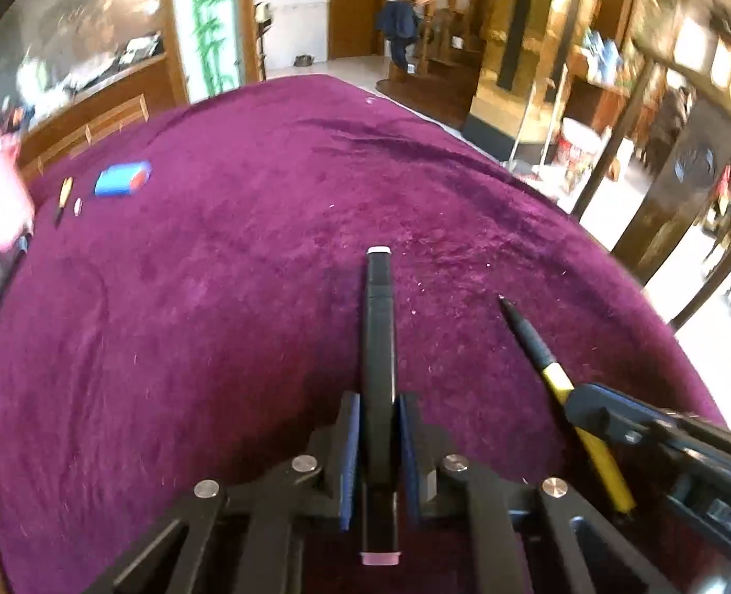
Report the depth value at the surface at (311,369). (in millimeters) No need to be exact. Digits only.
141
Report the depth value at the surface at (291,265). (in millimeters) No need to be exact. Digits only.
181
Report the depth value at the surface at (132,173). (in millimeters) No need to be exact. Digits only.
241
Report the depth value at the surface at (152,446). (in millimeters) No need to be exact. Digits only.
113
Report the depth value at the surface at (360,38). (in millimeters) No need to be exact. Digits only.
3568
